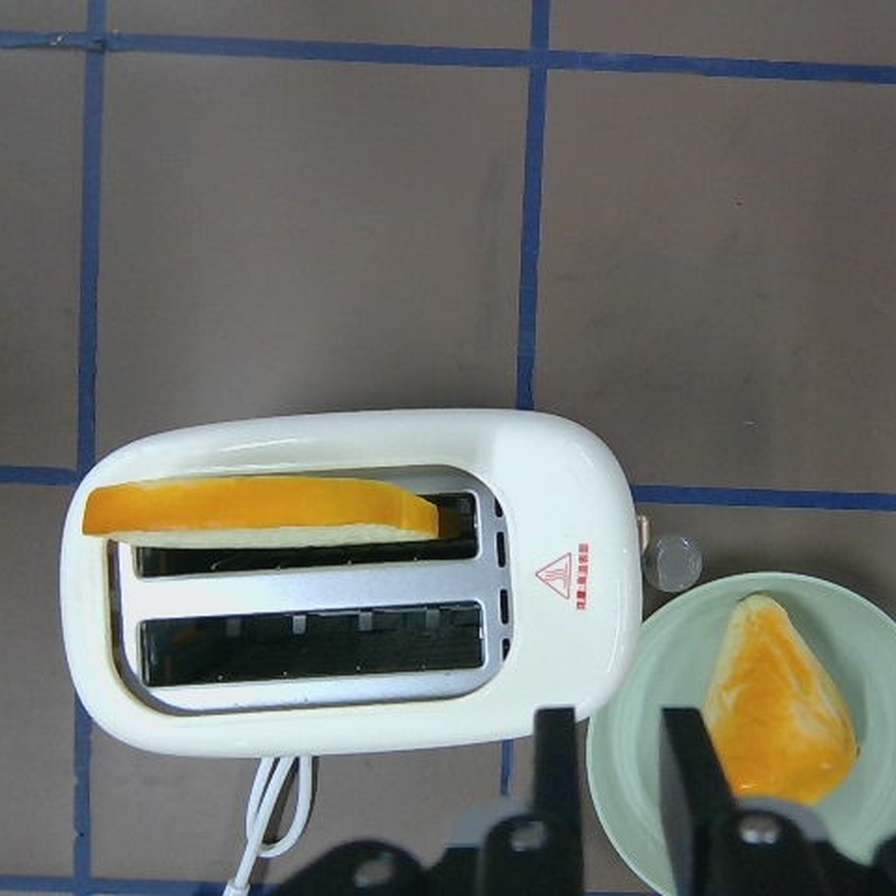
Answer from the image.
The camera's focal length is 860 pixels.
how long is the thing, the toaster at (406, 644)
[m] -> approximately 0.221 m
